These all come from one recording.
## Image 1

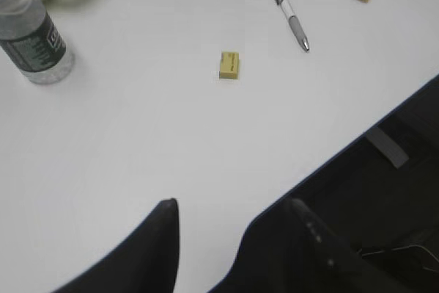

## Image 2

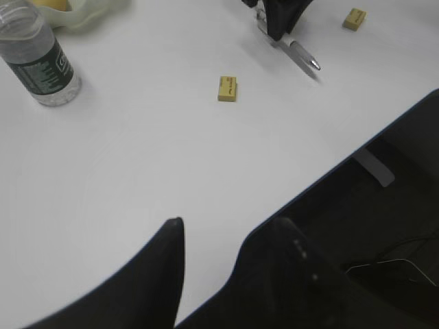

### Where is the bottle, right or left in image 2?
left

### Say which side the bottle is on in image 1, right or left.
left

